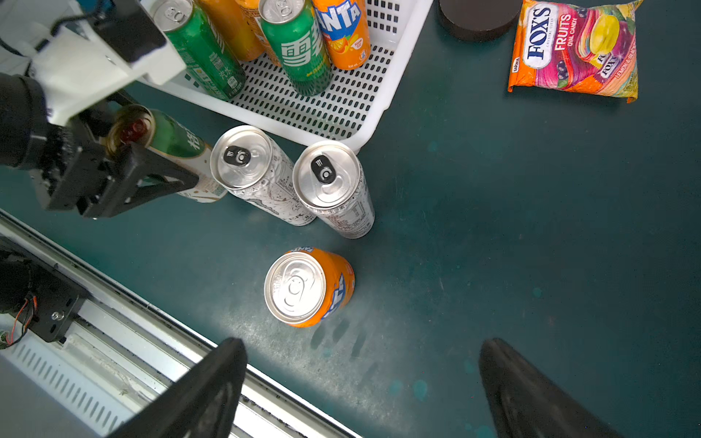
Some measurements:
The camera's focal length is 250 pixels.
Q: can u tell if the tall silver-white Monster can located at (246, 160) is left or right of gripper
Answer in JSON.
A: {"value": "left"}
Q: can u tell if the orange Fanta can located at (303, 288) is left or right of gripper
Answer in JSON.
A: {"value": "left"}
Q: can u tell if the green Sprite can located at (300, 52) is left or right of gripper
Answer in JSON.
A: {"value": "left"}
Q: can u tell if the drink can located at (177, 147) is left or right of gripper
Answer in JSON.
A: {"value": "left"}
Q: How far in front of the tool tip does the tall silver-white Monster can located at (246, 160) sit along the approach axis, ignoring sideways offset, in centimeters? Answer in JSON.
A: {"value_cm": 13.8}
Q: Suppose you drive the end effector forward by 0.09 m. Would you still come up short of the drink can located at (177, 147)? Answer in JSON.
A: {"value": true}
